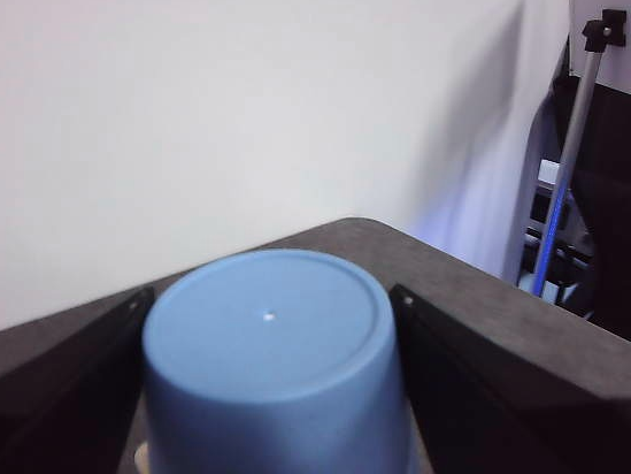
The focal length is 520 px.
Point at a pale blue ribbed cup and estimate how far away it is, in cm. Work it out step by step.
Position in the image: (275, 369)
Opposite edges: (146, 361), (398, 361)
Size in the image = 398 − 146 = 252 px
Actual size ≈ 5.0 cm
Distance from the camera = focal length × actual size / size in the image = 520 × 5.0 / 252 = 10.3 cm
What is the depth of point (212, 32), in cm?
65.9
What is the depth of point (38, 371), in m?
0.089
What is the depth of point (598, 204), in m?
1.165
